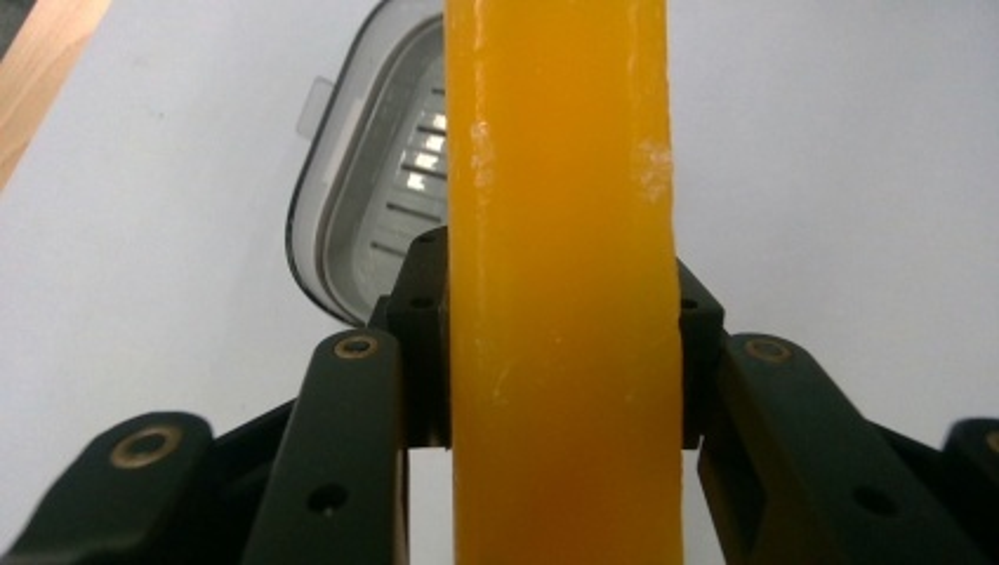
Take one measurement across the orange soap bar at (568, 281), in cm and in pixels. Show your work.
Physical size ≈ 3.4 cm
Endpoints: (452, 284), (678, 280)
Apparent size = √((678 - 452)² + (284 - 280)²) = 226 px
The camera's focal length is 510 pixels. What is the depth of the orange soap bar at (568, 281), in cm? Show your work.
Distance from the camera = focal length · physical size / apparent size = 510 · 3.4 / 226 = 7.7 cm
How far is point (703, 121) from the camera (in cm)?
21.9
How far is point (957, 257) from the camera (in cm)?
20.5
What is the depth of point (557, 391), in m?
0.073
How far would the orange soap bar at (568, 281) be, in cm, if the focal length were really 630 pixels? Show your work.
Distance from the camera = focal length · physical size / apparent size = 630 · 3.4 / 226 = 9.5 cm
